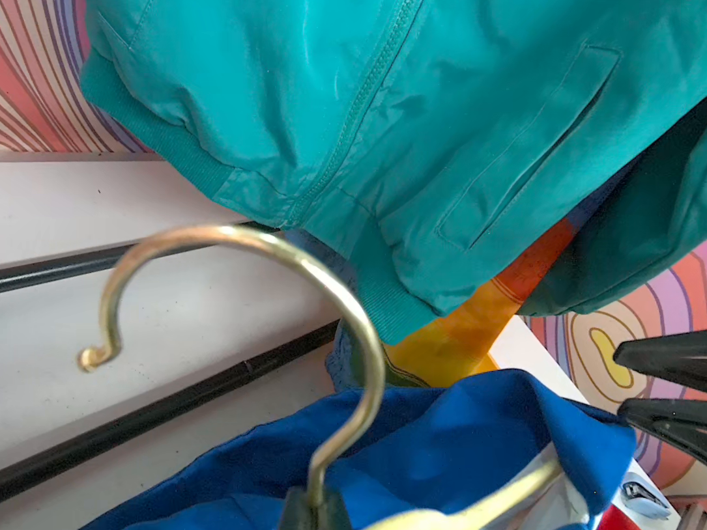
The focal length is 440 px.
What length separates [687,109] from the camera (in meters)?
0.216

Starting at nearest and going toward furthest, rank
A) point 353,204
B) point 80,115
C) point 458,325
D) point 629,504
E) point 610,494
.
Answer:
point 610,494 < point 353,204 < point 458,325 < point 80,115 < point 629,504

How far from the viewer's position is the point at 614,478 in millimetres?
194

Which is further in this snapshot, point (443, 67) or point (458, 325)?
point (458, 325)

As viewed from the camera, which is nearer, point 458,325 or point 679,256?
point 679,256

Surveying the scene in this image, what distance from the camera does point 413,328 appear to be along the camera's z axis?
0.301 meters

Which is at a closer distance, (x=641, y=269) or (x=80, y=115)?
(x=641, y=269)

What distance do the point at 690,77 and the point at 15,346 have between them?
475mm

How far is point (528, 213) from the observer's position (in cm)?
24.8

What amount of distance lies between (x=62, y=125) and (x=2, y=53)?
94 mm

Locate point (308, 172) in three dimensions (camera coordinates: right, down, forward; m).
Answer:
(-0.032, -0.059, 0.294)

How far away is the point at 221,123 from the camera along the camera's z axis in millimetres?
251

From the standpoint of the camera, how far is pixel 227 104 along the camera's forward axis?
0.799ft

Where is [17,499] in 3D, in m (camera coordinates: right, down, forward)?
(-0.239, 0.156, 0.284)

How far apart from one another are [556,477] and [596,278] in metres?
0.128

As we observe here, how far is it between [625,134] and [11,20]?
0.528 metres

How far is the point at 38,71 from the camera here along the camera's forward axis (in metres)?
0.443

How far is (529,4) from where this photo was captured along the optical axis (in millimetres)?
255

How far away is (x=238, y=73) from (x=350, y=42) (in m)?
0.066

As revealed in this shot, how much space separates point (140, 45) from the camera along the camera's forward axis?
0.688ft

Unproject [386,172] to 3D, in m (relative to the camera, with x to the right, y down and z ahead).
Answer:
(0.021, -0.060, 0.310)

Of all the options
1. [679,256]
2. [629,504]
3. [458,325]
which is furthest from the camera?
[629,504]

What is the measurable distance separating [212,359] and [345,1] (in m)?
0.327
